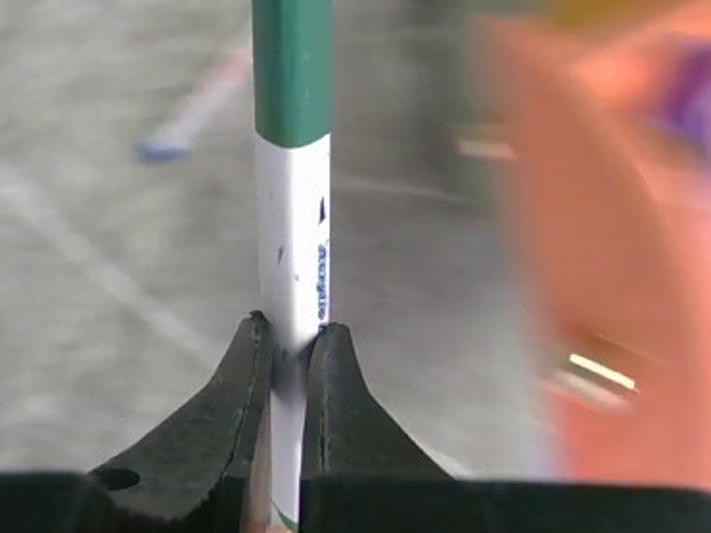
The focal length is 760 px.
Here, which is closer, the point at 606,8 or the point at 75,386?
the point at 606,8

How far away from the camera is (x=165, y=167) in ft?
1.157

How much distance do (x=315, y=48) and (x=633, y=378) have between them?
17.7 cm

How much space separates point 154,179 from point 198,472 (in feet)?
0.960

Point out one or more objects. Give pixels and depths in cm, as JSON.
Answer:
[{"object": "white pen", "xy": [292, 202], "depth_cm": 12.2}]

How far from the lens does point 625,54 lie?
230 millimetres

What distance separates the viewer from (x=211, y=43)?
13.58 inches

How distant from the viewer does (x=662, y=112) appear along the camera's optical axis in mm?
249

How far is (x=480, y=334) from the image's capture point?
0.534 m

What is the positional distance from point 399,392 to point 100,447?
20.0 cm

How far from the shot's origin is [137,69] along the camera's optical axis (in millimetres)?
329

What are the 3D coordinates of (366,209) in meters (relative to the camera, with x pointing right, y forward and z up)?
(0.006, 0.435, 0.033)

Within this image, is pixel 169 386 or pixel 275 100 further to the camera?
pixel 169 386

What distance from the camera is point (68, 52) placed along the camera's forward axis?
0.309 meters

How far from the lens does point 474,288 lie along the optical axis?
51.4cm

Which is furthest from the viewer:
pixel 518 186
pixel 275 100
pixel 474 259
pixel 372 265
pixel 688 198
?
pixel 474 259

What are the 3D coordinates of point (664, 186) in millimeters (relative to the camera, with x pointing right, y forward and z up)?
(81, 200, 21)

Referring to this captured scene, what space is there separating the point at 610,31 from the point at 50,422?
30.1 cm
